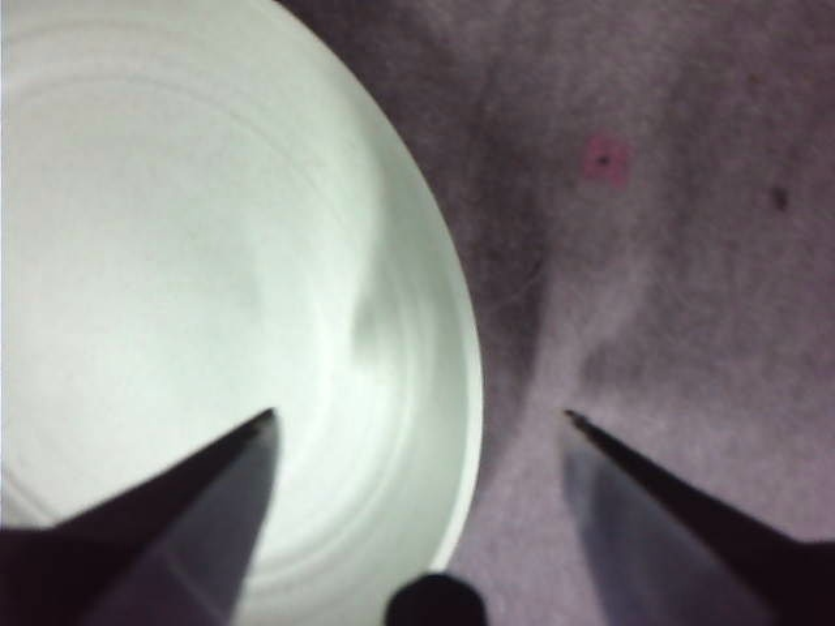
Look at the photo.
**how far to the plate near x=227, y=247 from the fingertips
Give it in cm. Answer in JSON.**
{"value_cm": 7.7}

